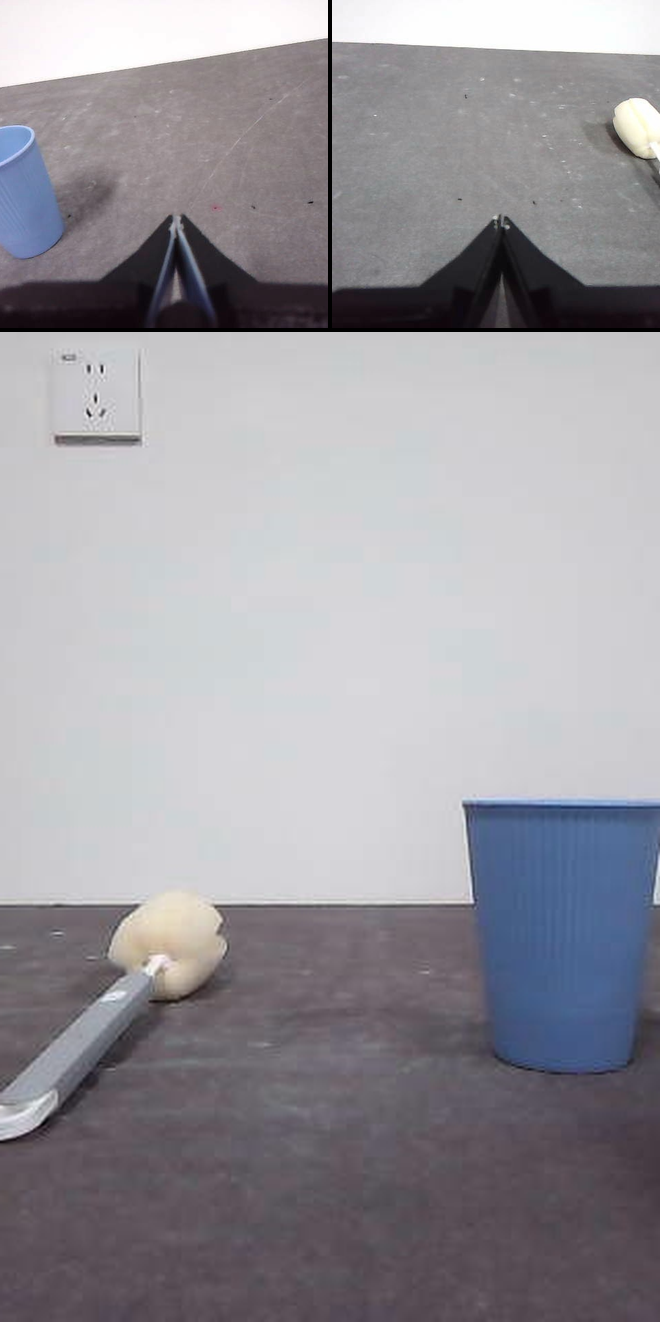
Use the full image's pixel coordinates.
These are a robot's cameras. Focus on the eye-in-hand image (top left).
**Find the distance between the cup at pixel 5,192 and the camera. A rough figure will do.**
~24 centimeters.

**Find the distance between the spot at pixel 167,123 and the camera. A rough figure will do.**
~47 centimeters.

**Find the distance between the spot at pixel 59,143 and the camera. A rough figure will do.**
~48 centimeters.

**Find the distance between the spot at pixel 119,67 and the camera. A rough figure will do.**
~75 centimeters.

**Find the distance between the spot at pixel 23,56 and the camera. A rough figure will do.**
~76 centimeters.

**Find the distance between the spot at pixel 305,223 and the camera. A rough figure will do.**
~26 centimeters.

